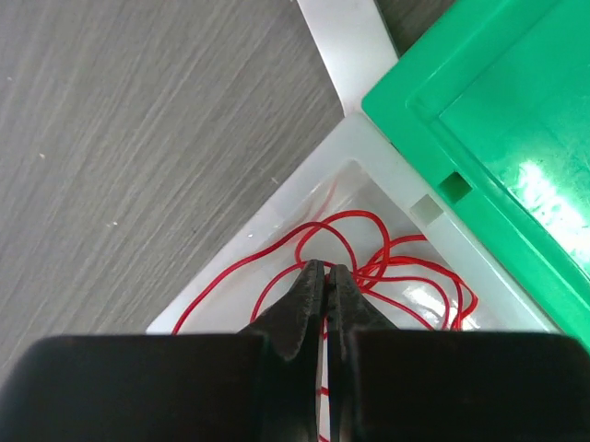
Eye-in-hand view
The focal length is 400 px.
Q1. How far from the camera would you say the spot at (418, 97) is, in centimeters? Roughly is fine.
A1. Around 10 centimeters

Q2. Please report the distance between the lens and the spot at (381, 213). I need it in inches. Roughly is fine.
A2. Around 7 inches

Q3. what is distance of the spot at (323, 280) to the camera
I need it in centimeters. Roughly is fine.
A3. Around 12 centimeters

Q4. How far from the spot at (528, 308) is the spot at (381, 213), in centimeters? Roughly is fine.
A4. Around 9 centimeters

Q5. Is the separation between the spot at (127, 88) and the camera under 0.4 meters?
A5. Yes

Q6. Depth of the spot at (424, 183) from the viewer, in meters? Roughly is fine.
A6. Around 0.11 meters

